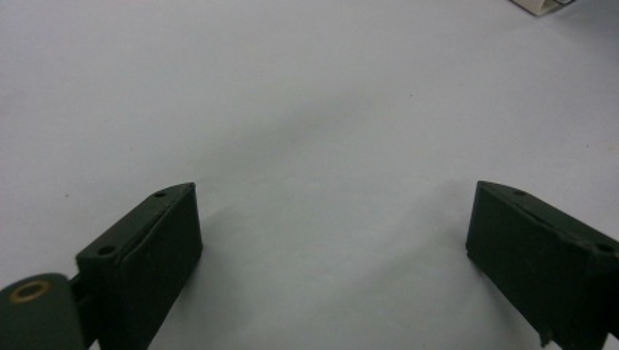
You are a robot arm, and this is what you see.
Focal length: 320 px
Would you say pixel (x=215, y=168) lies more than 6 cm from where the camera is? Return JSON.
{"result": true}
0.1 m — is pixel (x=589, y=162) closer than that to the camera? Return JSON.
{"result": false}
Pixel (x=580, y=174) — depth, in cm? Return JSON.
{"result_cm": 14.6}
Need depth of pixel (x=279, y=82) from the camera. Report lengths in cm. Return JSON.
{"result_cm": 17.2}
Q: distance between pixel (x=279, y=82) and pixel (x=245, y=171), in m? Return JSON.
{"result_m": 0.058}
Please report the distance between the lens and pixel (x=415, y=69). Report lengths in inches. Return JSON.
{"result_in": 7.1}
